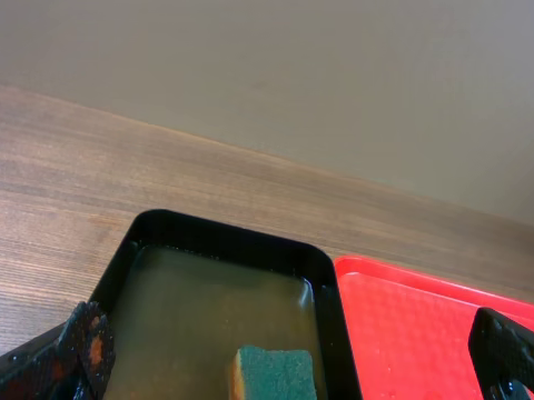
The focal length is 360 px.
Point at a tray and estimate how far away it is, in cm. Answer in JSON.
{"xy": [409, 310], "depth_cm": 38.7}
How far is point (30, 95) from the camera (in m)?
0.517
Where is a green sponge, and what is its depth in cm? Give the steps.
Pixel: (272, 373)
Edges: (231, 372), (312, 372)
Apparent span = 312 − 231 = 81 px
Physical span ≈ 5.4 cm
Distance from the camera = focal length × physical span ÷ apparent span = 360 × 5.4 ÷ 81 = 24.0 cm
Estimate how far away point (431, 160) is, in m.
0.657
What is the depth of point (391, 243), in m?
0.498
